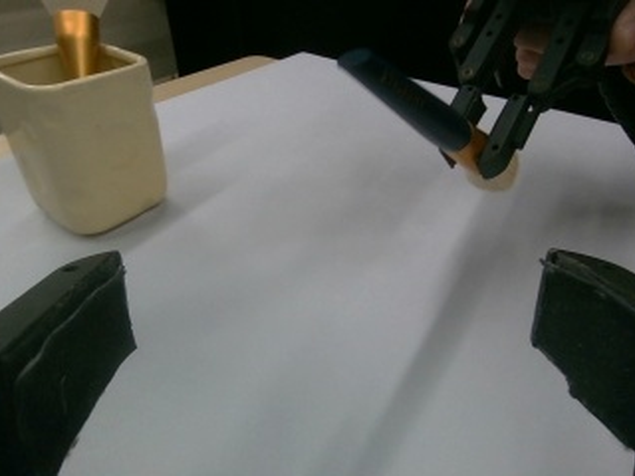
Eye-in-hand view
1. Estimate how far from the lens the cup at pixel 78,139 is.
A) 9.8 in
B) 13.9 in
A
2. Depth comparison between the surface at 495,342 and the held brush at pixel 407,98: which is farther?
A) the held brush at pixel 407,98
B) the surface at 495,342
B
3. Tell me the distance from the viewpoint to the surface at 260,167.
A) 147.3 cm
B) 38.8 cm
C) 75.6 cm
B
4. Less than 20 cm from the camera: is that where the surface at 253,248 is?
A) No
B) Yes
A
